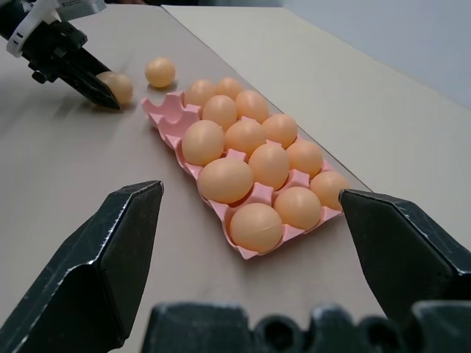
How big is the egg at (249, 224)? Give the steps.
Physical span: about 4.0 cm
Edge pixels: (232, 219), (282, 235)
Span in pixels = sqrt((282 - 232)^2 + (235 - 219)^2) = 52 px
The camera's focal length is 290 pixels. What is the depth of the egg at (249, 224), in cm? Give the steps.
Depth = focal length * physical span / span in pixels = 290 * 4.0 / 52 = 22.3 cm
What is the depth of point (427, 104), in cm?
53.3
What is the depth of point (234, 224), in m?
0.22
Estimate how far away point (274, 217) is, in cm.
21.9
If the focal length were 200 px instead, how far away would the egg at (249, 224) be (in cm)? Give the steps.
Depth = focal length * physical span / span in pixels = 200 * 4.0 / 52 = 15.4 cm
